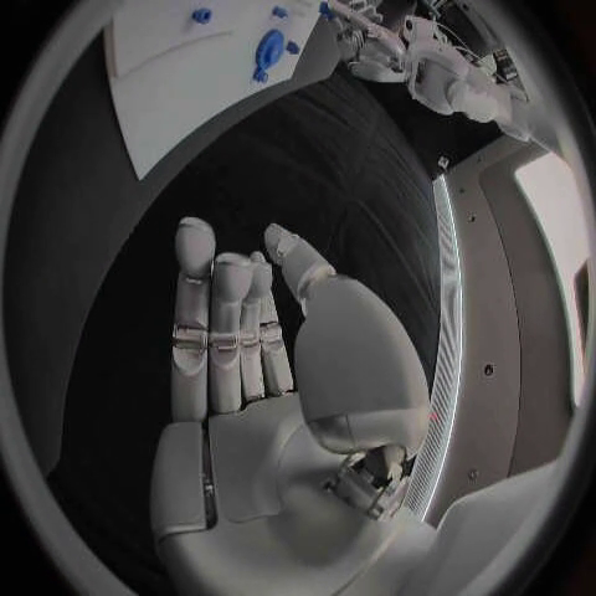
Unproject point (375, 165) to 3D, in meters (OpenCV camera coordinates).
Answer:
(0.698, -0.896, 1.150)

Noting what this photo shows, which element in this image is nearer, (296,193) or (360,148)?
(296,193)

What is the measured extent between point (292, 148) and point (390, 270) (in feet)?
2.796

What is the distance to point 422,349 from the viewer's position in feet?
3.469

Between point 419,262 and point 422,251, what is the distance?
7.07 inches

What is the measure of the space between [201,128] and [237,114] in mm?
99

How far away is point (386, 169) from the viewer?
123.2 centimetres

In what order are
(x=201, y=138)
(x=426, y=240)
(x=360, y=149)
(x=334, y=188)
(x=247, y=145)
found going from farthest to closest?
(x=426, y=240), (x=360, y=149), (x=334, y=188), (x=247, y=145), (x=201, y=138)

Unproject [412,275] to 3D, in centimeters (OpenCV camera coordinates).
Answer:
(94.2, -14.3, 111.6)

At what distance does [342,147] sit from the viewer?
0.996 metres

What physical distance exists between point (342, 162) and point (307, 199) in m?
0.458

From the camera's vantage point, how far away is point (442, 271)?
144.5cm

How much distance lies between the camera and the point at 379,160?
47.46 inches

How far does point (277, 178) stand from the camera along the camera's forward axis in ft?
2.406

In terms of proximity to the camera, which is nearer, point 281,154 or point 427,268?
point 281,154

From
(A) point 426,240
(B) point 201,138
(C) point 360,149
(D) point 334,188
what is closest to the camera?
(B) point 201,138

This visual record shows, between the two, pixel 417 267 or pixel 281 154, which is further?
pixel 417 267

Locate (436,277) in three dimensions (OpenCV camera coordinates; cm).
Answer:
(148.8, -16.7, 135.6)

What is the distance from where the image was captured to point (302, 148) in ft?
2.738

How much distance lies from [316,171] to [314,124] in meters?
0.403

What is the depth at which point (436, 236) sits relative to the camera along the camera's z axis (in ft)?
5.129

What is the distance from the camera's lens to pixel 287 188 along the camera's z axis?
74.8 centimetres

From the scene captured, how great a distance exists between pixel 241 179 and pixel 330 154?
637 millimetres
